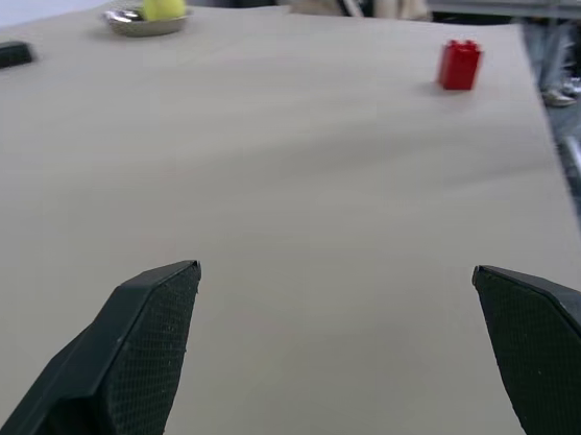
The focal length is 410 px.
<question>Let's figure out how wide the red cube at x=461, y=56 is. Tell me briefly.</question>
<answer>Width-wise, the red cube at x=461, y=56 comes in at 1.4 inches.</answer>
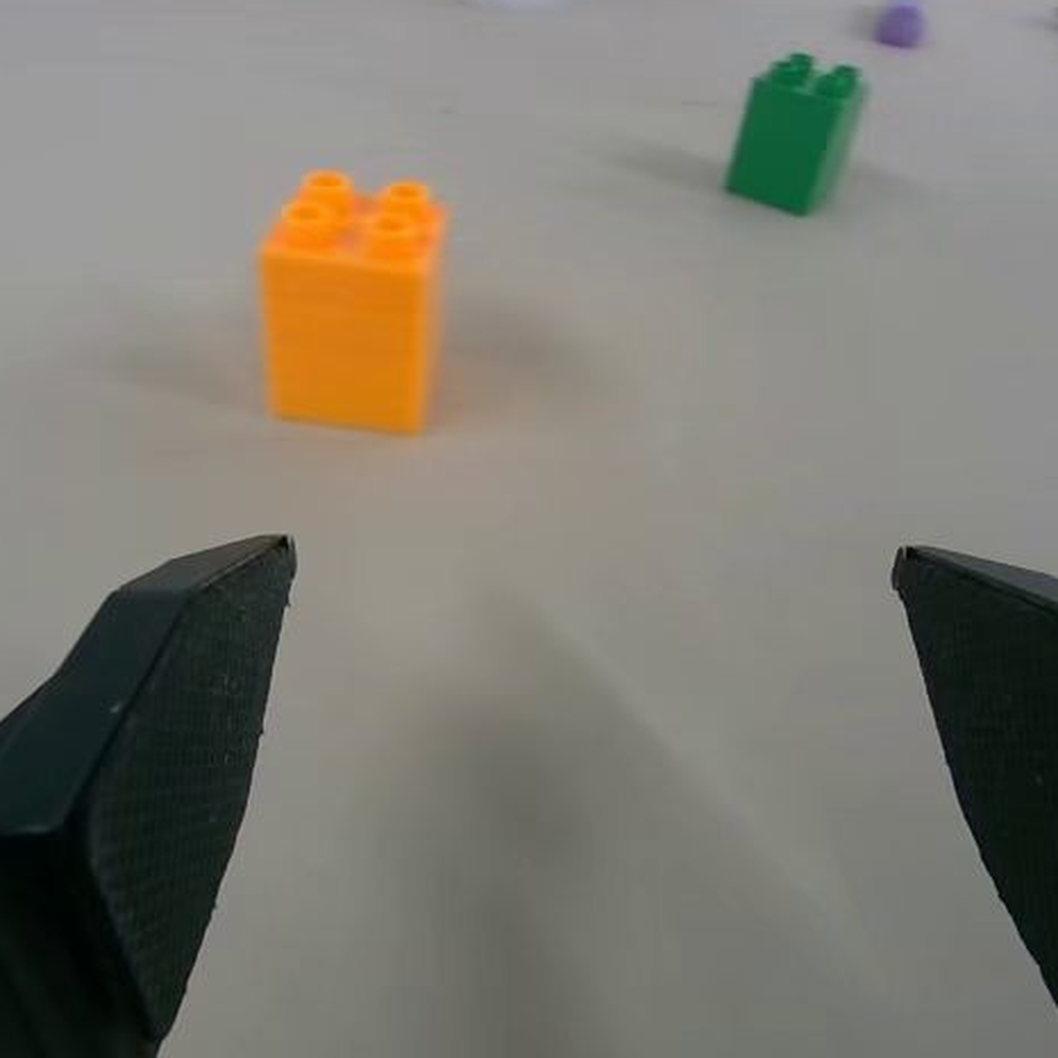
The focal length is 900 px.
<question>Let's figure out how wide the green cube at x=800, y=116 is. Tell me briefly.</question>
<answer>Width-wise, the green cube at x=800, y=116 comes in at 1.4 inches.</answer>
